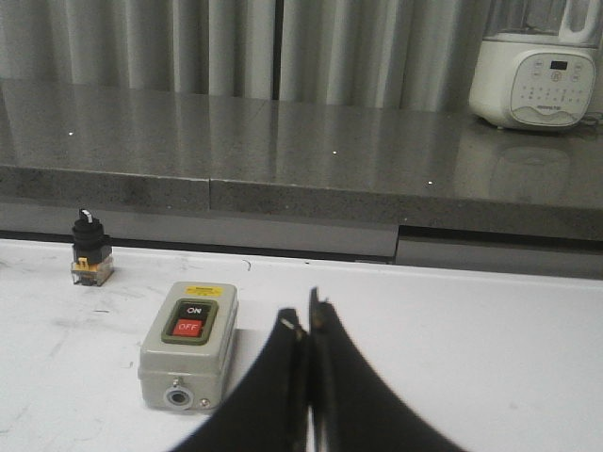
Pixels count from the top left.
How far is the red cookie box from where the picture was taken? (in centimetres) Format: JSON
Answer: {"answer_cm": null}
Locate the grey switch box and estimate the distance from the camera (centimetres). Format: JSON
Answer: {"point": [188, 344], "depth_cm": 32.6}
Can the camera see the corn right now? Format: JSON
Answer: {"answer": false}
Which one is less deep in the scene, the point at (145, 237) or the point at (220, 64)? Format: JSON
Answer: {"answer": "point at (145, 237)"}
Depth of the point at (430, 310) from the viewer? (in centimetres) Format: JSON
Answer: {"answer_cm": 47.7}
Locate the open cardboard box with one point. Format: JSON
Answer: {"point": null}
Where in the image can you see a white appliance? Format: JSON
Answer: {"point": [537, 71]}
